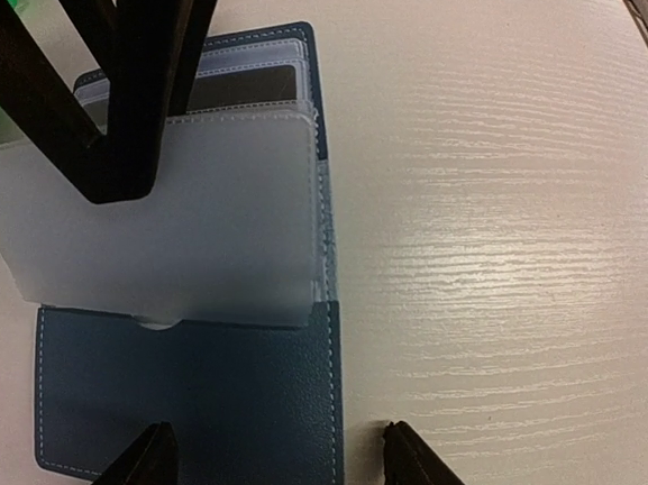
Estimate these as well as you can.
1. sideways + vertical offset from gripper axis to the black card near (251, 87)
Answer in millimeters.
Move the gripper 9 millimeters left and 85 millimeters up.
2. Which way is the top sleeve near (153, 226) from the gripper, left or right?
Left, no doubt.
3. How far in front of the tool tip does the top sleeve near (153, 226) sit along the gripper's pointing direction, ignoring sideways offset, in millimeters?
Estimated 18 millimeters.
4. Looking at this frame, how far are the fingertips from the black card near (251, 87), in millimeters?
approx 113 millimeters
